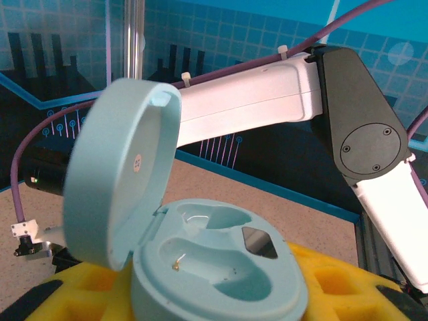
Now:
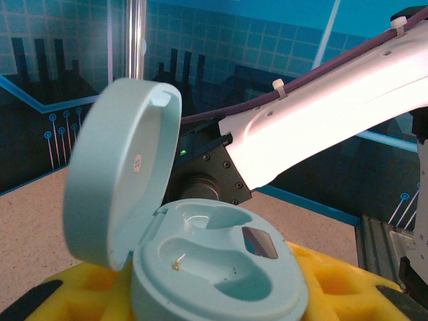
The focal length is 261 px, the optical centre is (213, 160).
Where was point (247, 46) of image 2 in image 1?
[246, 42]
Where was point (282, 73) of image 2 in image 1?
hidden
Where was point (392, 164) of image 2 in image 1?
hidden
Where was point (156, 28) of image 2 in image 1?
[155, 23]
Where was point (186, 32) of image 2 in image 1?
[186, 28]
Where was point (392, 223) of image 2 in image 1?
hidden
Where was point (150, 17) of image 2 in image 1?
[148, 13]
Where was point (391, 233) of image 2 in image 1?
hidden
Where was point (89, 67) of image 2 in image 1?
[88, 63]
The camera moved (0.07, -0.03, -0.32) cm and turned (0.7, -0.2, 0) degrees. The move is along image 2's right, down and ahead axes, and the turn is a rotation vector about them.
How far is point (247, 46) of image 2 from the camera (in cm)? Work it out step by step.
In image 1: (246, 42)
Lens distortion: small
Without the rotation = (246, 42) rotated by (-0.7, 0.2, 0) degrees = (247, 46)
Parallax in x = 247 − 247 = 0 px, too small to triangulate
Depth ≈ 64.1 cm
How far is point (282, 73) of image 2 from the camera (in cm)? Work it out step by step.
In image 1: hidden, so can't triangulate
Depth ≈ 63.0 cm
